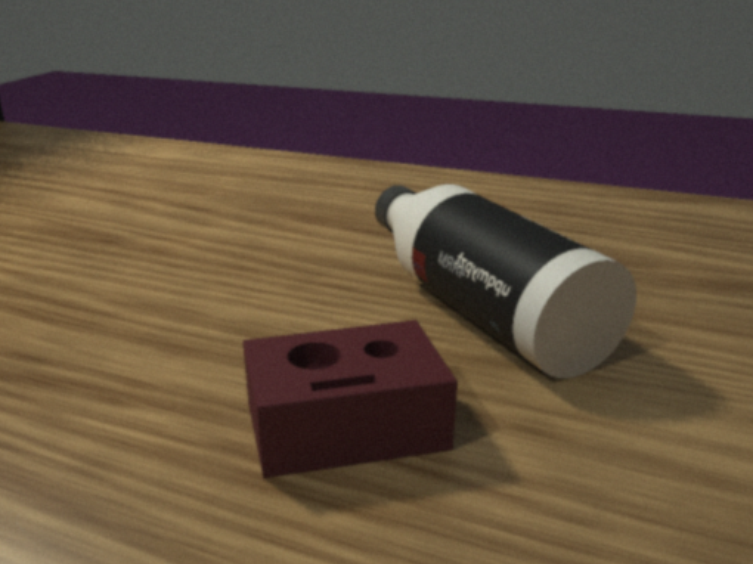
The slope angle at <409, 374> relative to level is 0 degrees.
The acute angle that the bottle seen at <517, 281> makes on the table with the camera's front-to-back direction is 29 degrees.
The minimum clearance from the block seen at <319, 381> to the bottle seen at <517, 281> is 1.7 inches.
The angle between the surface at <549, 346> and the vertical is 0 degrees.
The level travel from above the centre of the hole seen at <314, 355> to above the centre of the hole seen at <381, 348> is 1.2 inches.
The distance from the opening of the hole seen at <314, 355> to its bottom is 0.4 inches.
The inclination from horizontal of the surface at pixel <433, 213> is 40 degrees.
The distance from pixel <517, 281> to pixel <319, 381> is 4.5 inches.
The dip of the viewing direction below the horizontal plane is 25 degrees.
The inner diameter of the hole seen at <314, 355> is 0.9 inches.
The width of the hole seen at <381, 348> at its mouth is 0.6 inches.
